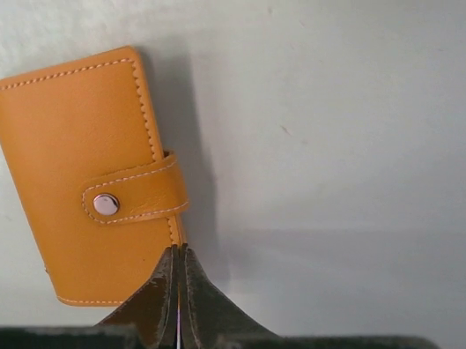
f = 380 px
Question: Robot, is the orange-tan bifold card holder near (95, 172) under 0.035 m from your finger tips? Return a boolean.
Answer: False

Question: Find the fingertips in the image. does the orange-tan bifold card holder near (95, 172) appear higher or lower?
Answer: Higher

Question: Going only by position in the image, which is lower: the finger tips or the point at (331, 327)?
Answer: The point at (331, 327)

